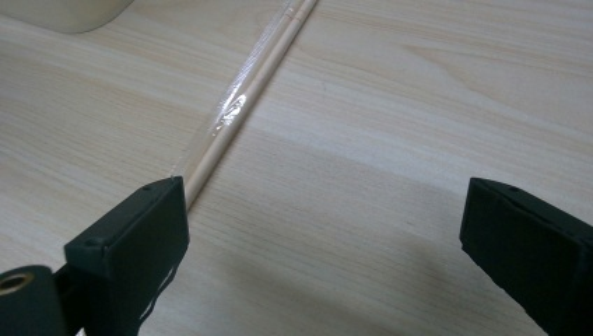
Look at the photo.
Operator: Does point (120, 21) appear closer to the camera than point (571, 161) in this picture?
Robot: nope
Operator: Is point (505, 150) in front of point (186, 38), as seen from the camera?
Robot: yep
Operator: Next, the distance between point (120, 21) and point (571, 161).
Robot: 23.7 centimeters
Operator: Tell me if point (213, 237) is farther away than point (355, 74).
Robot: nope
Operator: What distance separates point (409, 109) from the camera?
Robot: 13.8 centimeters
